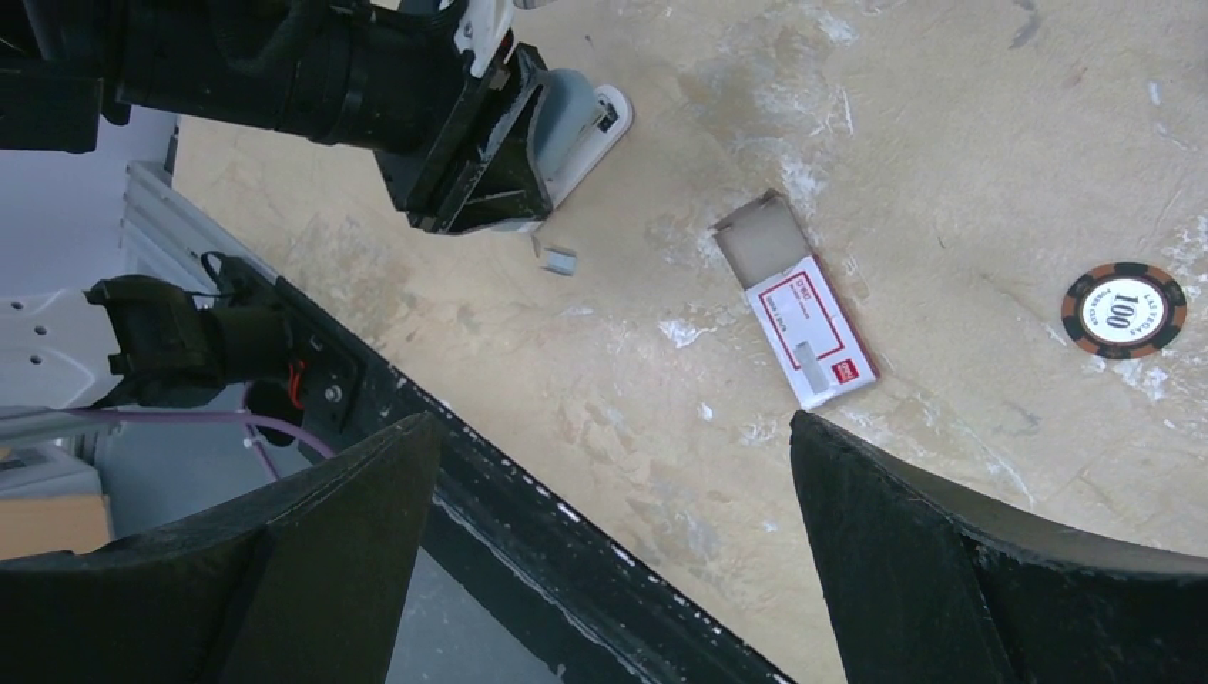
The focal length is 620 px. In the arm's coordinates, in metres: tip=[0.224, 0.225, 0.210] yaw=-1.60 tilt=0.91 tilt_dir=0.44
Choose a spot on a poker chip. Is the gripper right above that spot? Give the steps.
Poker chip: pixel (1126, 302)
Spot straight below the gripper: (799, 391)
Offset right in the picture ≈ 0.130 m
Offset up in the picture ≈ 0.042 m
Picture right, in the arm's axes = (cos(yaw), sin(yaw)) = (cos(-1.60), sin(-1.60)) = (-0.029, -1.000)
Picture up, in the arm's axes = (-sin(yaw), cos(yaw)) = (1.000, -0.029)
Move = offset right · picture right + offset up · picture up = 0.130 · (-0.029, -1.000) + 0.042 · (1.000, -0.029) = (0.038, -0.131) m
New position = tip + move = (0.224, 0.225) + (0.038, -0.131) = (0.262, 0.094) m
Length of the move = √(0.038² + (-0.131)²) = 0.136 m
Lined up (within 0.02 m)? 0.136 ≥ 0.02, so no
